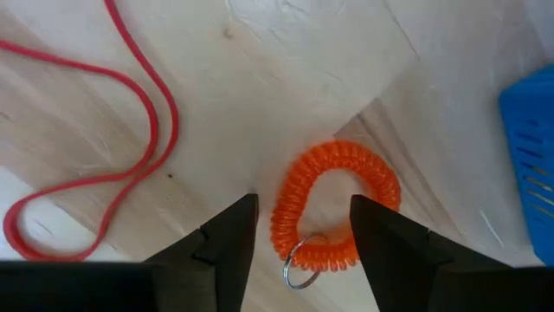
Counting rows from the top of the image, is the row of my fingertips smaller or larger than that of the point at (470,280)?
smaller
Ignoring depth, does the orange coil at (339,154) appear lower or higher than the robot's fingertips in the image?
higher
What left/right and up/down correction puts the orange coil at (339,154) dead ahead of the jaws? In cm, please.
right 1.2 / up 2.0
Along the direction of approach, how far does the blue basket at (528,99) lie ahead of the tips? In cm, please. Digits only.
0.7
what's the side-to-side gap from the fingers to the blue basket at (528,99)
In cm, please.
right 8.1
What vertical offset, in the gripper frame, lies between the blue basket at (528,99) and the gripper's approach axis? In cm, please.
up 4.0
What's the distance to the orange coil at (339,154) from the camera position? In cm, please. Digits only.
10.3
